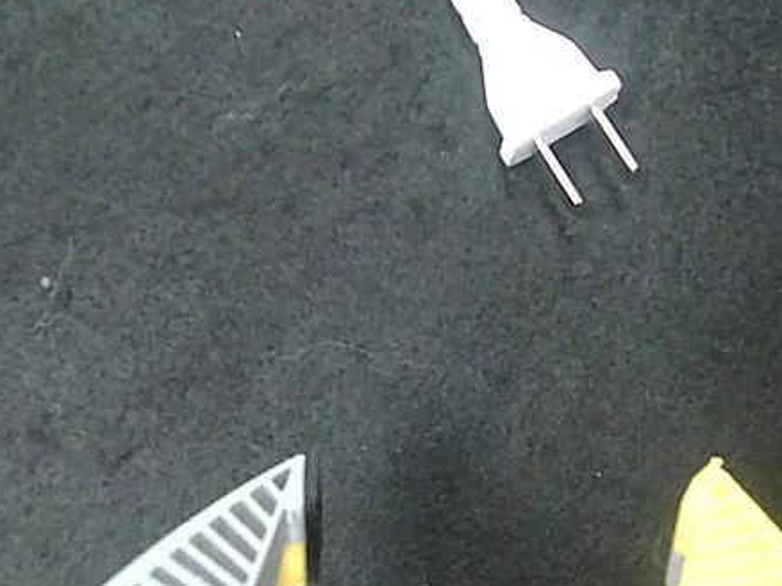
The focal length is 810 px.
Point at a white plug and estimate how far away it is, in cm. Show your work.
Location: (547, 90)
Endpoints: (486, 96), (590, 62)
Apparent size = √((590 - 486)² + (96 - 62)²) = 109 px
Real size ≈ 2.0 cm
Depth = focal length × real size / apparent size = 810 × 2.0 / 109 = 14.9 cm
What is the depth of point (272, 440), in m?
0.16
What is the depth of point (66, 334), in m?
0.16
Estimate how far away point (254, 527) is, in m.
0.11
